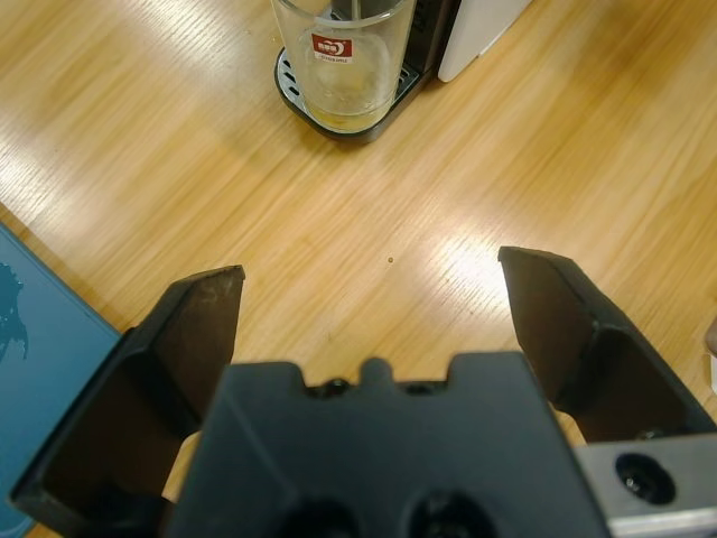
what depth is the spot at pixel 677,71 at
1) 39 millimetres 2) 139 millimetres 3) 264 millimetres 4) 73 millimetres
3
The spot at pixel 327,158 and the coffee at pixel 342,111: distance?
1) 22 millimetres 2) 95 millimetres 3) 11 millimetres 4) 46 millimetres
4
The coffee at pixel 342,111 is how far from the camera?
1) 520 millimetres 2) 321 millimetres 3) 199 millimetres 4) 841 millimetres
3
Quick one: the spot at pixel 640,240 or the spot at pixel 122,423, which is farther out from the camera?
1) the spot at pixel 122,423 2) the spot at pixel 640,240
2
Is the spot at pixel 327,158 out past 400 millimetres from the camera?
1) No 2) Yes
1
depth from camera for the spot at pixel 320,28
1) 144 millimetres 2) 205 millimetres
1
